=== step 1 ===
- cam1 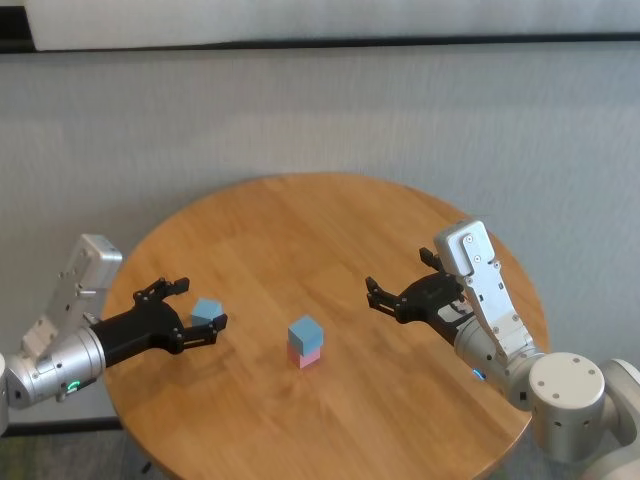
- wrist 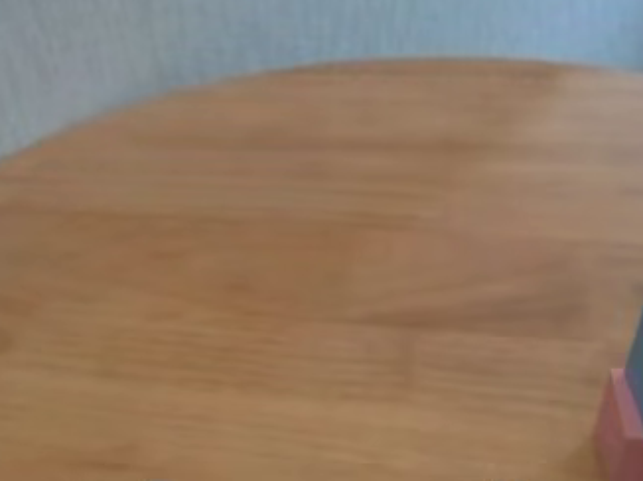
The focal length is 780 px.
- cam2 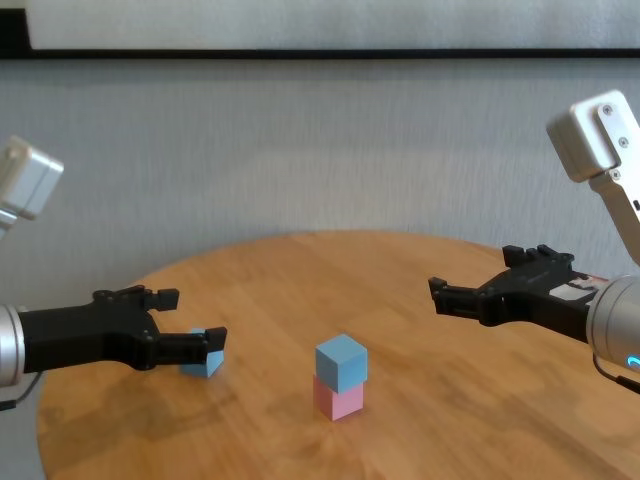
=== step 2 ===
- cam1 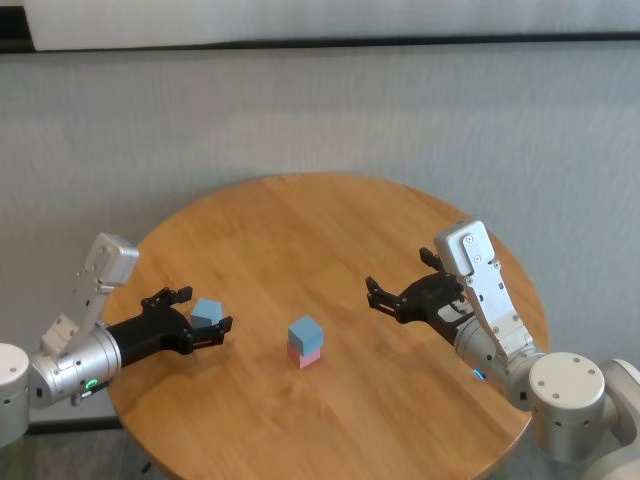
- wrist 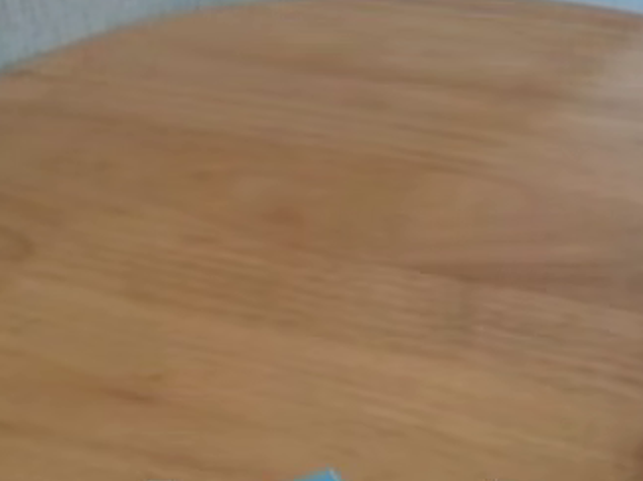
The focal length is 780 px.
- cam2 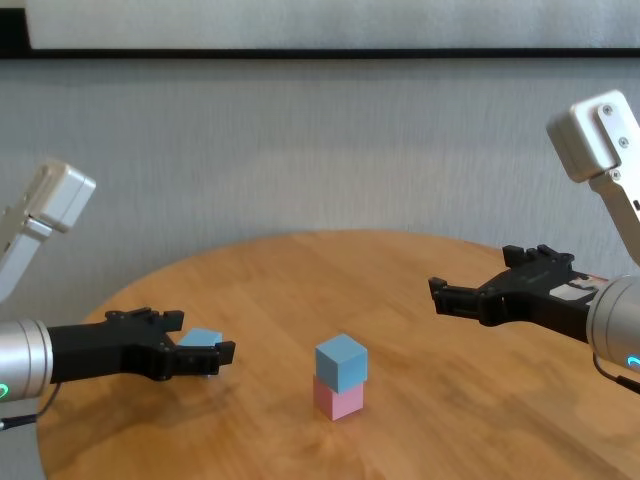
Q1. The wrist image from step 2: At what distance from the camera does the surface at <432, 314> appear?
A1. 28.1 centimeters

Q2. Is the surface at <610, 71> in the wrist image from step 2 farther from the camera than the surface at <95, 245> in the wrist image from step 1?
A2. Yes

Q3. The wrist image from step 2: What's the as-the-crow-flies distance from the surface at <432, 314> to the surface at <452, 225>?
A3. 5.7 centimeters

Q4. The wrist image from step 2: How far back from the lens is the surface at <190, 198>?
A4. 33.4 centimeters

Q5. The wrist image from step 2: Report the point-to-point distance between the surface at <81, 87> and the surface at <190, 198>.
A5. 12.2 centimeters

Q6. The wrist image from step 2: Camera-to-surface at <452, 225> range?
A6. 32.6 centimeters

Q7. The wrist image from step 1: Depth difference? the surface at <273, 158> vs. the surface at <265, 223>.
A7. 6.0 centimeters

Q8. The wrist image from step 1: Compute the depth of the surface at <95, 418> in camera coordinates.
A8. 28.5 centimeters

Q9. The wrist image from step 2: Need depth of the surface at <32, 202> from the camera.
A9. 32.7 centimeters

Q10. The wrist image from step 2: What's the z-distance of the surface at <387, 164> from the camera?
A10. 36.1 centimeters

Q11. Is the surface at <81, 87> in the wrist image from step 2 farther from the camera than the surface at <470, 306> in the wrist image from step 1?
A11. Yes

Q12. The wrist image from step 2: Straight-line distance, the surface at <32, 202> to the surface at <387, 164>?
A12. 15.8 centimeters

